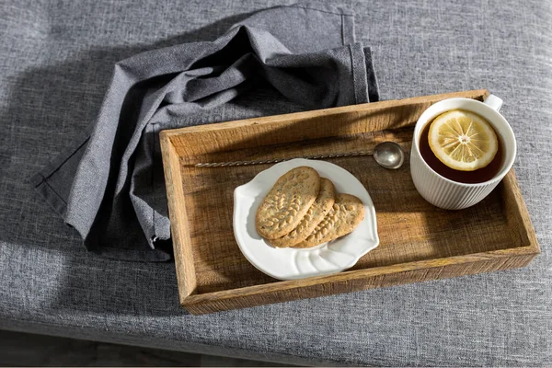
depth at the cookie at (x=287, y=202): 76 centimetres
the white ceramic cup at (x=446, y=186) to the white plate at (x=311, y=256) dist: 13 centimetres
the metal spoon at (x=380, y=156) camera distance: 80 centimetres
